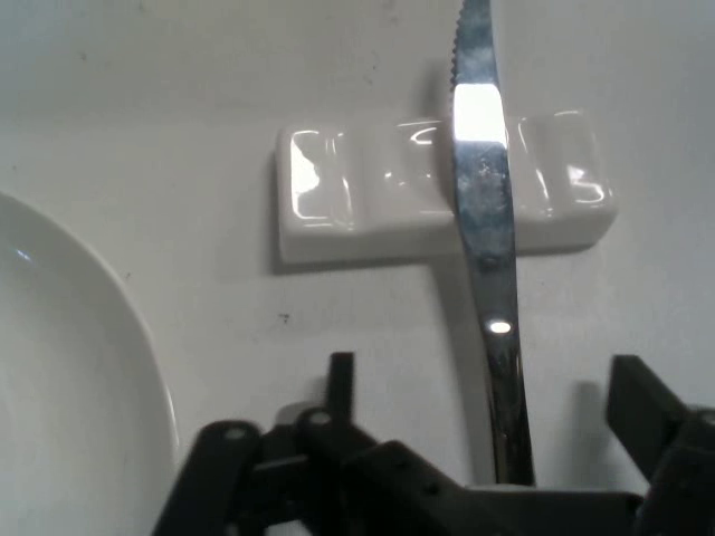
point (98, 508) range from camera (cm): 18
the knife at (493, 256) camera depth (cm): 21
distance point (98, 508) to the knife at (493, 256) (cm): 13
true distance point (159, 139) to point (227, 405) (cm): 10
point (227, 405) camera distance (cm): 20
lens-to-point (289, 412) distance (cm): 20
point (446, 315) observed depth (cm): 22
